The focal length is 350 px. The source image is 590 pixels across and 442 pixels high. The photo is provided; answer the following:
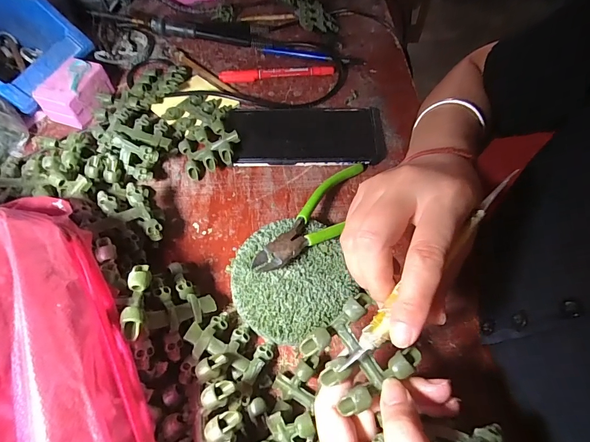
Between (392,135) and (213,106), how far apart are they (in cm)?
20.4

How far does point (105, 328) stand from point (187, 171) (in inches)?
7.16

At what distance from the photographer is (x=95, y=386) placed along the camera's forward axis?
18.6cm

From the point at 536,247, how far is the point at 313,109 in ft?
0.827

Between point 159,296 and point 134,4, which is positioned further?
point 134,4

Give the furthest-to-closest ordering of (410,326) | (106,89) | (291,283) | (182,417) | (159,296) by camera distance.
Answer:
(106,89) → (291,283) → (159,296) → (182,417) → (410,326)

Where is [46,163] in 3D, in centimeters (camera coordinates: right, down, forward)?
(-22.7, -5.2, 31.7)

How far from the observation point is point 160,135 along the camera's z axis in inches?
13.81

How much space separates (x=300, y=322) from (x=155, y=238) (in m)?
0.139

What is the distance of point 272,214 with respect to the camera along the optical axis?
336 mm

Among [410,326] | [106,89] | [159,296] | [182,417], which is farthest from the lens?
[106,89]

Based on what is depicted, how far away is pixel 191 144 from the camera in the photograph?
0.374 meters

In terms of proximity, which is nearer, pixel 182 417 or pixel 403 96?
pixel 182 417

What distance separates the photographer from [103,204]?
28.3 cm

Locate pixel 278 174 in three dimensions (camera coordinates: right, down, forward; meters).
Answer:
(-0.017, -0.048, 0.359)

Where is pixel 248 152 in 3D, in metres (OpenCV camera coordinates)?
(-0.049, -0.071, 0.363)

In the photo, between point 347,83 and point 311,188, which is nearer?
point 311,188

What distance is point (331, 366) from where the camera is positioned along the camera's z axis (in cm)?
20.6

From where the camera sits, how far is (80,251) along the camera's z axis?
0.220 metres

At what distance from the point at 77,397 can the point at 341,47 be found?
0.456 metres

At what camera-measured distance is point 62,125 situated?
39.4cm

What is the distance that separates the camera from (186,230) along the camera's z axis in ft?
1.077

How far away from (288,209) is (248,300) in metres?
0.103
